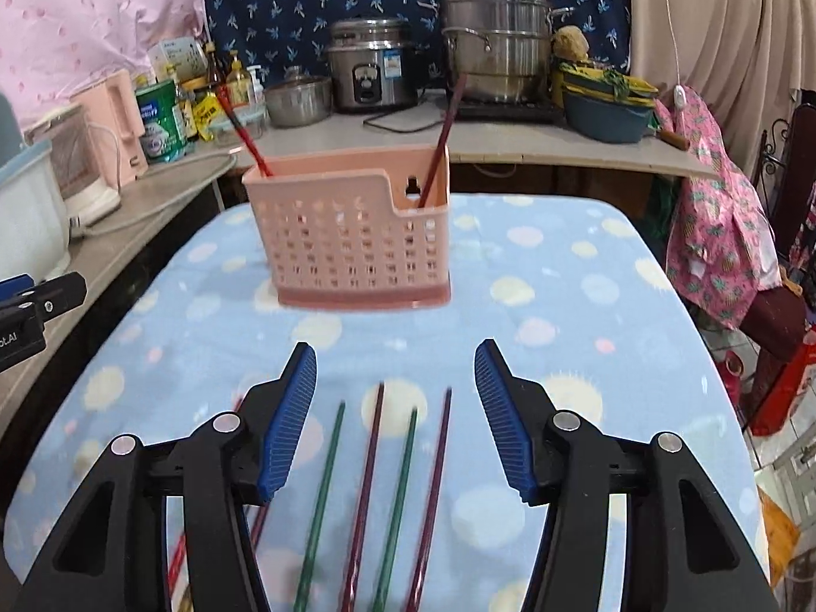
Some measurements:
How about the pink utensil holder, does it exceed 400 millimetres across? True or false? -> False.
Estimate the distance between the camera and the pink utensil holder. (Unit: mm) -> It's 330 millimetres away.
